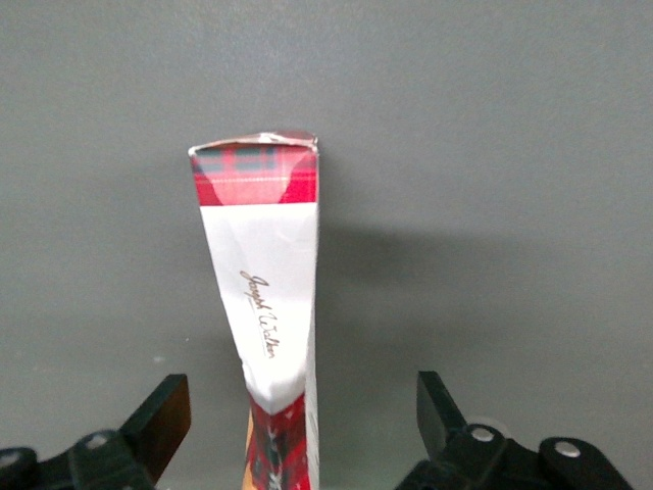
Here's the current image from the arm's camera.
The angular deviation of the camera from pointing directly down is 17°.
